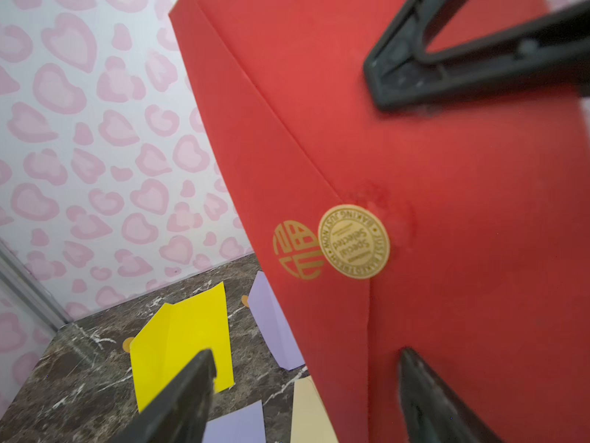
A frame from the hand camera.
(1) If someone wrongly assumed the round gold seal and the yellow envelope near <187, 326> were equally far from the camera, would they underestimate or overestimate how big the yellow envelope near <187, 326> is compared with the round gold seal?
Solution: underestimate
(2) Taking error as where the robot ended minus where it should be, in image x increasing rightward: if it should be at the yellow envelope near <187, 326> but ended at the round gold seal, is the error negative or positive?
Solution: positive
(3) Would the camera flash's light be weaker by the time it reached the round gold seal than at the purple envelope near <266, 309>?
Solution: no
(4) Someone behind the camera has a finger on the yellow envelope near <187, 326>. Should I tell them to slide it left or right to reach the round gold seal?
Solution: right
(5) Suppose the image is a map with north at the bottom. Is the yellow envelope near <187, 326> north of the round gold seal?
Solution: yes
